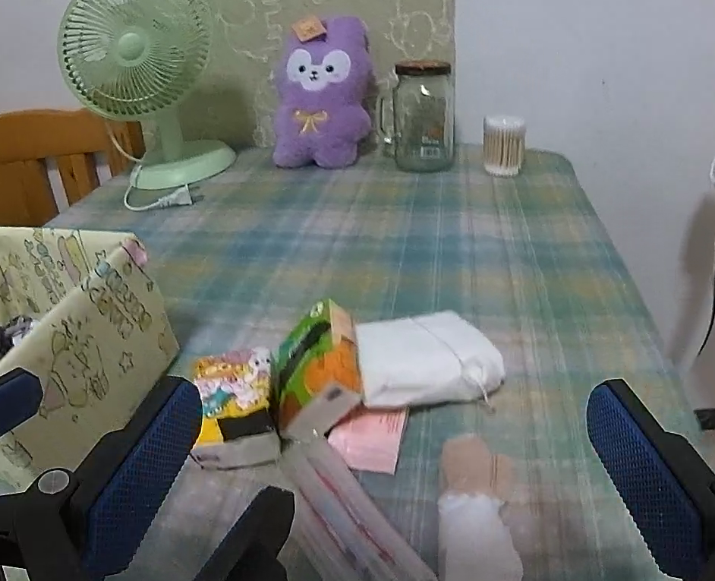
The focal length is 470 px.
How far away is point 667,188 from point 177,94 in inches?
30.06

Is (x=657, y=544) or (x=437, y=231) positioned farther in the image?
(x=437, y=231)

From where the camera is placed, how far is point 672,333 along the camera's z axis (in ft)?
2.600

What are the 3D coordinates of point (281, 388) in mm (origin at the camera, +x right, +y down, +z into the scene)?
(-44, 57, 266)

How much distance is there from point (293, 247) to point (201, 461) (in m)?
0.250

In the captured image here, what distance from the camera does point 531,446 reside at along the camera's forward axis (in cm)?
24.0

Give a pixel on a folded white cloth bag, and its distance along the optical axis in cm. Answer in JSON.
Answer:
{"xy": [432, 358], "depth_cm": 26.3}

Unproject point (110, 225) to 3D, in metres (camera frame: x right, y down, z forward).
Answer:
(-0.311, -0.074, 0.525)

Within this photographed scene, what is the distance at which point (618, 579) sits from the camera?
0.537 feet

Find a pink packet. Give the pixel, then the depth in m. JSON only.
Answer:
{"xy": [371, 434], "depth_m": 0.251}

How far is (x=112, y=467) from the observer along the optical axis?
0.253 feet

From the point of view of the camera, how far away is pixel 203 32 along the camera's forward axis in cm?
50.0

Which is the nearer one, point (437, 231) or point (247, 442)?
point (247, 442)

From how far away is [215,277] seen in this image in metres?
0.412

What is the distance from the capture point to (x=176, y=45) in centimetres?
49.2

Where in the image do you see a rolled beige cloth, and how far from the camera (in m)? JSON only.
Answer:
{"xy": [477, 525], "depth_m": 0.192}

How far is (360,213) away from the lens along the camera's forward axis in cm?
50.2

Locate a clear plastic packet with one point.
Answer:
[360, 532]

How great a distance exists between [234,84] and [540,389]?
0.653 metres

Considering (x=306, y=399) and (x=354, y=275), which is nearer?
(x=306, y=399)

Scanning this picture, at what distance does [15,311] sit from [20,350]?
21.8cm
